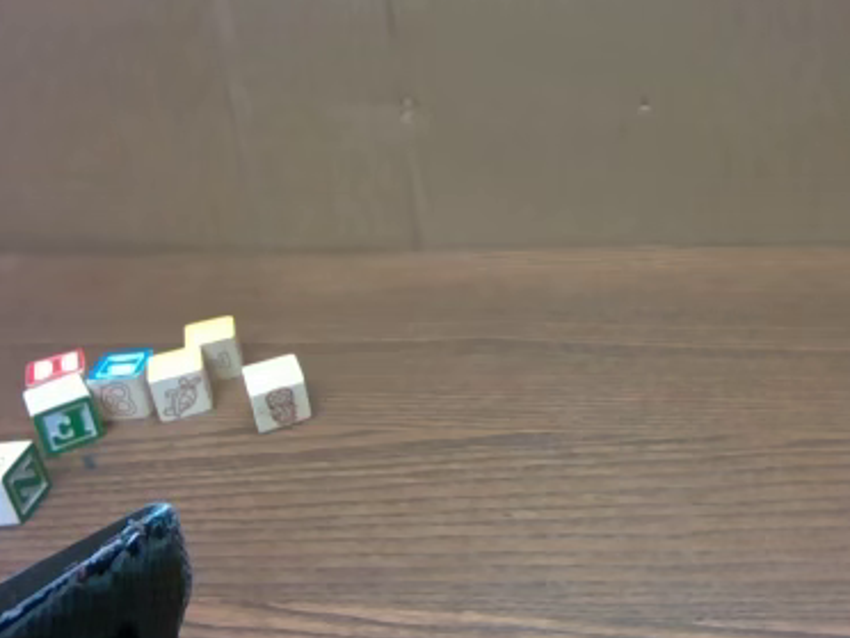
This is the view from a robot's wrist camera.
> Which border of the image, left or right, is farther from the pale block seen at (x=177, y=367)?
right
> The arm nudges the pale block seen at (x=177, y=367) directly toward the red-sided block seen at (x=46, y=369). In which image direction does the pale block seen at (x=177, y=367) move, left or right?
left
> If a strip of tape covers one side edge of the picture far enough to hide the white cube seen at (x=275, y=378) but not the red-sided block seen at (x=46, y=369), which edge is it on: left or right?
right
